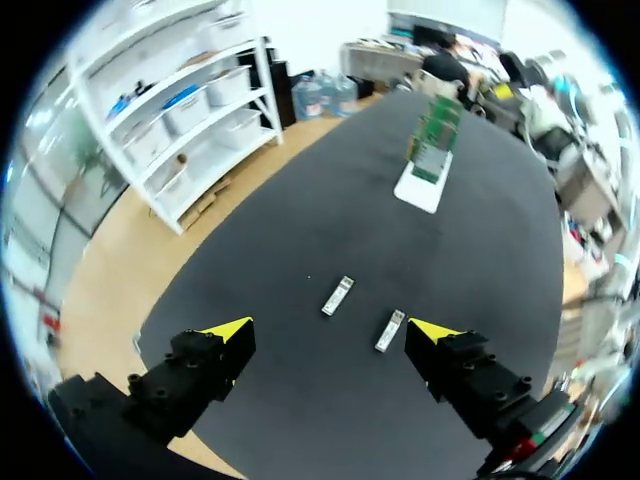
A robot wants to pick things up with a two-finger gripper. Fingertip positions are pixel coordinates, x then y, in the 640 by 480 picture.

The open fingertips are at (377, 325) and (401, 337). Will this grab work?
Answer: Yes

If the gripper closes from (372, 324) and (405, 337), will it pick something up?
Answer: Yes

